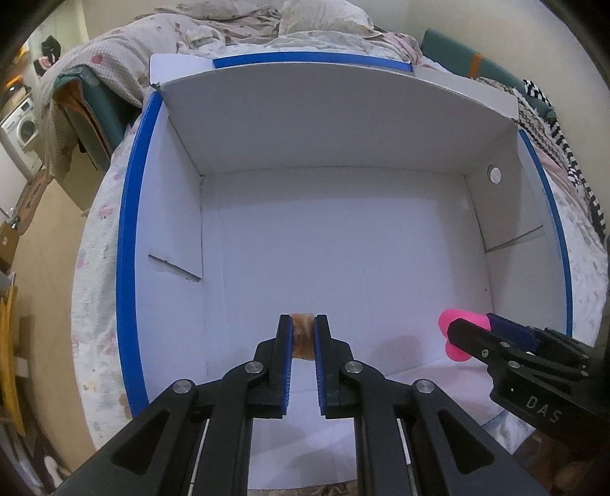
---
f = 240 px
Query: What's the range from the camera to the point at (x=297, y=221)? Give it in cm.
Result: 21.5
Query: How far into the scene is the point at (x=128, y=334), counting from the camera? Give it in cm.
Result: 7.8
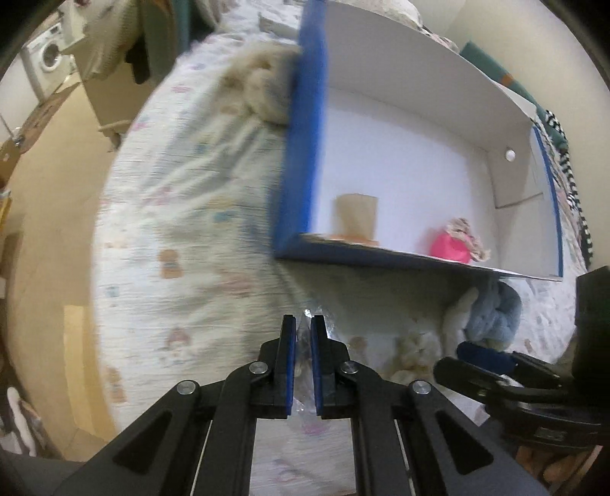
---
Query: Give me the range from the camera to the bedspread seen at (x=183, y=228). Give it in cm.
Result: 18.2
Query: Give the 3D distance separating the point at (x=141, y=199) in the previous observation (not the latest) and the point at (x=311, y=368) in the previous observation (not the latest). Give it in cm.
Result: 17.6
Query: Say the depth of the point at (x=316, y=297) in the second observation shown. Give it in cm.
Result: 19.2
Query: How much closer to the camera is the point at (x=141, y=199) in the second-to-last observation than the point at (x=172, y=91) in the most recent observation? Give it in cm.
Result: 11.5
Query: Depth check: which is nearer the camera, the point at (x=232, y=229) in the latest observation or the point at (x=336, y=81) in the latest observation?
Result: point at (x=232, y=229) in the latest observation
